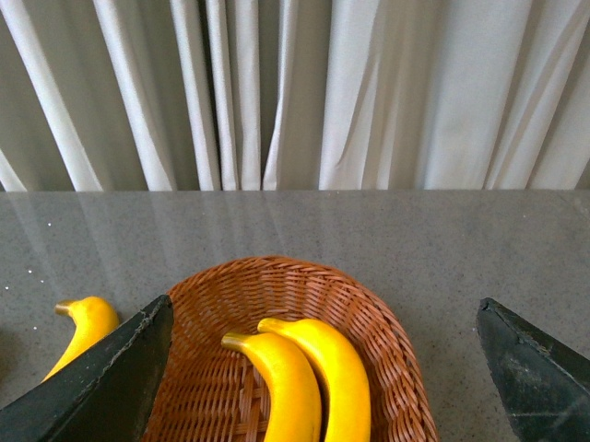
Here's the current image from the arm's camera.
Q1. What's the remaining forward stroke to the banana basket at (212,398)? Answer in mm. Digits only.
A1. 123

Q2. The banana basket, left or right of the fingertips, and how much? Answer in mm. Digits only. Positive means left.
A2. 80

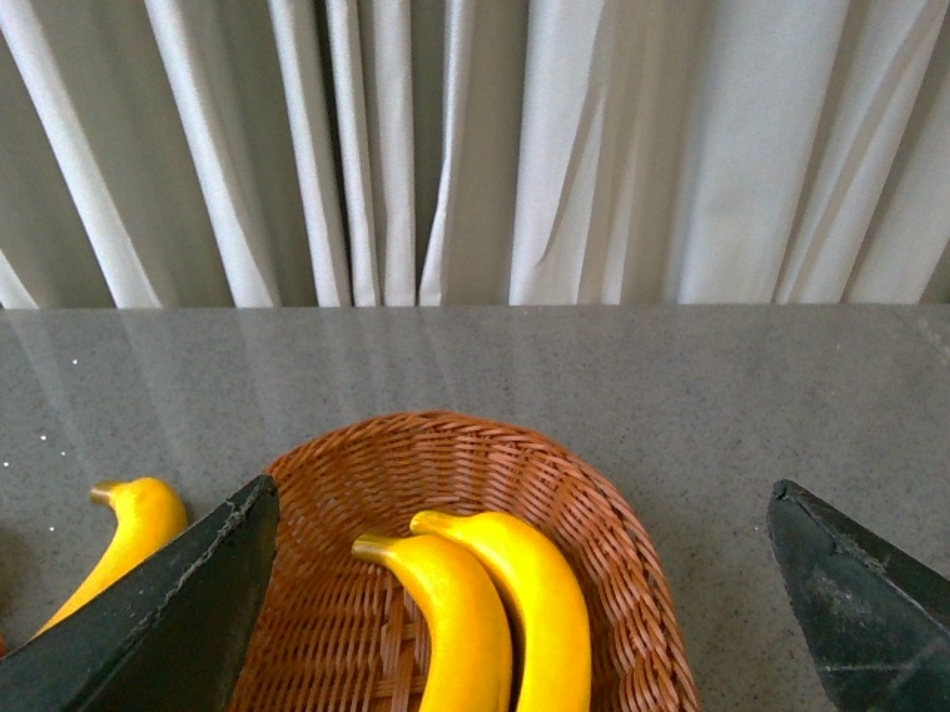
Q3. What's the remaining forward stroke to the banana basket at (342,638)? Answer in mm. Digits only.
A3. 125

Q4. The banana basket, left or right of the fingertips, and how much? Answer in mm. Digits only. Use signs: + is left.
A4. 80

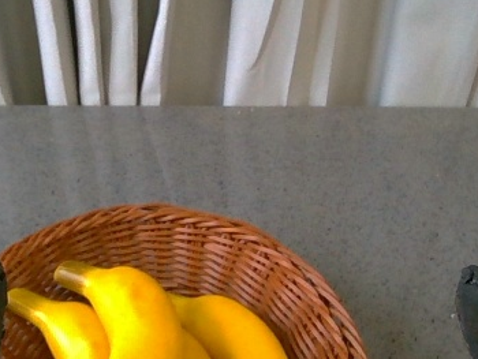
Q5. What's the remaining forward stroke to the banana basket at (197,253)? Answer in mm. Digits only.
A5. 221

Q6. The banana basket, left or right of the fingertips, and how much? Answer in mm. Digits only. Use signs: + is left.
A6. 2

